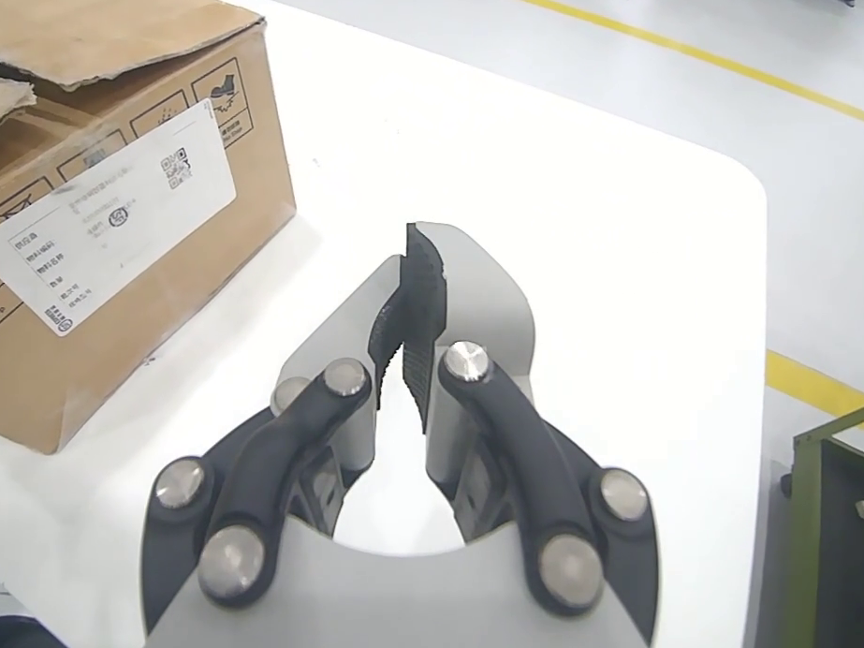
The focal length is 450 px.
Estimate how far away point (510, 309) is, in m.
0.100
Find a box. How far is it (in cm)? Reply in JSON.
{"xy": [16, 155], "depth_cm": 18.0}
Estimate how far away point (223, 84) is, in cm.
24.9
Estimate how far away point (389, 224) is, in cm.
38.1
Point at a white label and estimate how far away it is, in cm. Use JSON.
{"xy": [103, 217], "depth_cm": 22.2}
